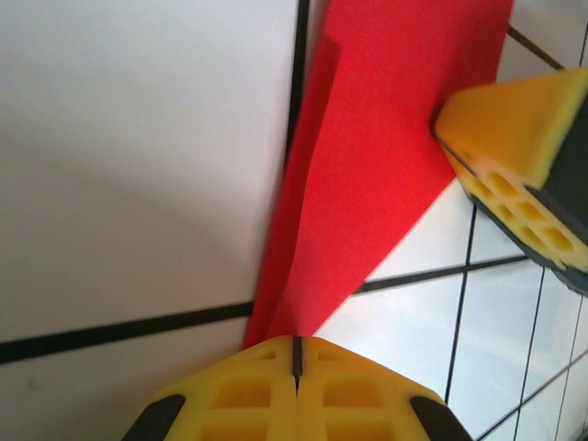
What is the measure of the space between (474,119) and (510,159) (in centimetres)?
1.8

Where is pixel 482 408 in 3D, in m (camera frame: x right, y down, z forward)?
(0.102, 0.099, 0.192)

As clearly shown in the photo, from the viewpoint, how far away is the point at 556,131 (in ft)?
0.310

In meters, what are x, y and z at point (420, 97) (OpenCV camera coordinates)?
(0.041, -0.040, 0.117)

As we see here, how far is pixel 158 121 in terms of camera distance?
0.069 meters

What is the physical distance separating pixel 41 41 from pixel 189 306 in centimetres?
5.5

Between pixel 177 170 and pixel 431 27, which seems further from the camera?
pixel 431 27

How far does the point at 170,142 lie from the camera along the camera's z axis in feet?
0.235

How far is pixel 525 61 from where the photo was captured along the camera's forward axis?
0.530ft

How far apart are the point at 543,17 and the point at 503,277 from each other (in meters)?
0.124

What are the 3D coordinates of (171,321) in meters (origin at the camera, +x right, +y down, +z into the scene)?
(-0.026, 0.021, 0.077)

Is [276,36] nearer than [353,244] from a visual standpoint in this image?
Yes

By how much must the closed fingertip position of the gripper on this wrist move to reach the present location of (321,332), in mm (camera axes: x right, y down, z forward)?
(7, -2, 13)

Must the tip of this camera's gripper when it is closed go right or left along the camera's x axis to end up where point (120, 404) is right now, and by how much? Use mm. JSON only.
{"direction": "left", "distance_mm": 36}

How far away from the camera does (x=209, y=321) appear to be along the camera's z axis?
8.3 cm

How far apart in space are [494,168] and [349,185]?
4.4 centimetres

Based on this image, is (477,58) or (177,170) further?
(477,58)

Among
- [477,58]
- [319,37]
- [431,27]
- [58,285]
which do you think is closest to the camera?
[58,285]

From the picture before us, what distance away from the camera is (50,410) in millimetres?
66

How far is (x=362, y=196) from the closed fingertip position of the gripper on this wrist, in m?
0.048

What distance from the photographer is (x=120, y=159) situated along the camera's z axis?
0.066 meters

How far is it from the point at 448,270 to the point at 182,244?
11.3 centimetres

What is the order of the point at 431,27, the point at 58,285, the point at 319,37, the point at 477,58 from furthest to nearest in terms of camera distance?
the point at 477,58, the point at 431,27, the point at 319,37, the point at 58,285

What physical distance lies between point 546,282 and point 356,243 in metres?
0.184

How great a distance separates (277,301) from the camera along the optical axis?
9.4 centimetres

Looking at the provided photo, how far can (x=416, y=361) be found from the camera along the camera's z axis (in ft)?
0.467

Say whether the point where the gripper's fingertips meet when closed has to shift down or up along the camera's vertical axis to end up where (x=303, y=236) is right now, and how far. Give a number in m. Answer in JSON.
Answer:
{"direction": "up", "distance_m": 0.031}
